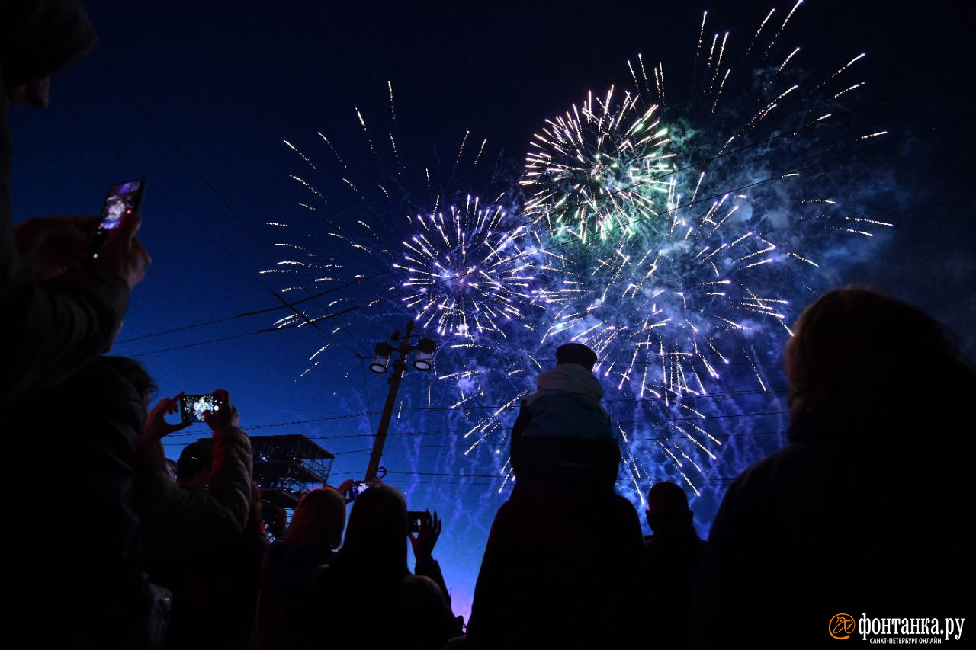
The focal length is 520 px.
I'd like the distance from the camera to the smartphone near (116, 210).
Depth: 82.0 cm.
